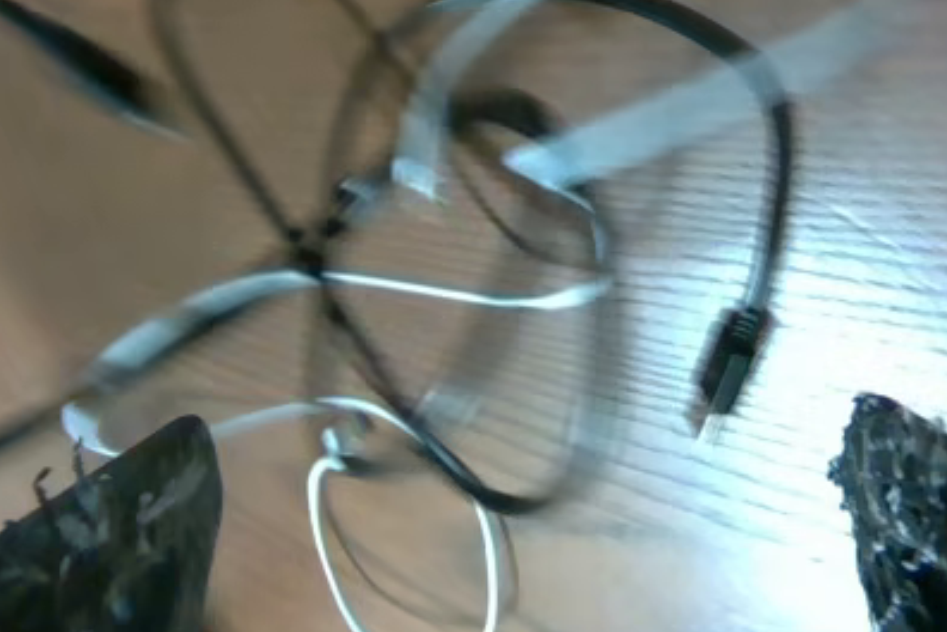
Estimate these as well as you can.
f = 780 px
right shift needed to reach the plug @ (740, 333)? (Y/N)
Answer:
Y.
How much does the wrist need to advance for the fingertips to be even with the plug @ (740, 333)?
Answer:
0.110 m.
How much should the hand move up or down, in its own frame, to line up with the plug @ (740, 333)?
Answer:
Down 0.049 m.
